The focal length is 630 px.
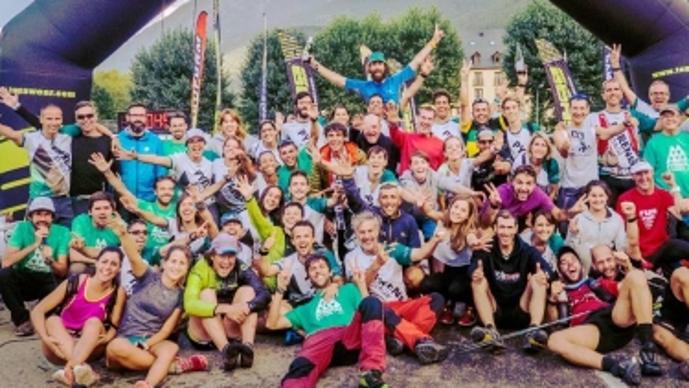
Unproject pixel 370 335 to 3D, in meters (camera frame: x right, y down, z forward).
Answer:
(0.20, 1.02, 4.63)

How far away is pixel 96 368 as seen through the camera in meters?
5.26

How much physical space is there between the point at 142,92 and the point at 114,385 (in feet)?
113

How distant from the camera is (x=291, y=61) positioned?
52.2 feet

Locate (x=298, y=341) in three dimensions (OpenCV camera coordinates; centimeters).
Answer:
(-38, 126, 560)

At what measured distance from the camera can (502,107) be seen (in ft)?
23.5

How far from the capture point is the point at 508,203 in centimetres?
611

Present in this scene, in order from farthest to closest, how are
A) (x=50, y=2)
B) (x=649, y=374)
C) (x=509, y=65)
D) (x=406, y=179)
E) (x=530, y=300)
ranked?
(x=509, y=65)
(x=50, y=2)
(x=406, y=179)
(x=530, y=300)
(x=649, y=374)

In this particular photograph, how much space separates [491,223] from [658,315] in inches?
62.7

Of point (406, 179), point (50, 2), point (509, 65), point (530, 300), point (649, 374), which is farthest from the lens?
point (509, 65)

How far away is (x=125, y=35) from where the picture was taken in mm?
8536

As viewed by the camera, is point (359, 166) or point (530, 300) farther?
point (359, 166)

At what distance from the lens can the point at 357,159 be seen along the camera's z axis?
24.4 ft

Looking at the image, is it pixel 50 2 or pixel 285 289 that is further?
pixel 50 2

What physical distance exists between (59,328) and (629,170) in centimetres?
564

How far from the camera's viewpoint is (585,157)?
650 cm

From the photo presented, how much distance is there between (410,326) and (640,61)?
5.81 meters

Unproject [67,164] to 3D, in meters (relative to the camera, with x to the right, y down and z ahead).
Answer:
(-2.86, -0.32, 6.90)

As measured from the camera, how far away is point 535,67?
3256 centimetres

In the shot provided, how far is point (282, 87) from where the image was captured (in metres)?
34.7

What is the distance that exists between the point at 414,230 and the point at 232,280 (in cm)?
167

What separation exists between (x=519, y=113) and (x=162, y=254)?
409 centimetres

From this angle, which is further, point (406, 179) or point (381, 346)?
point (406, 179)
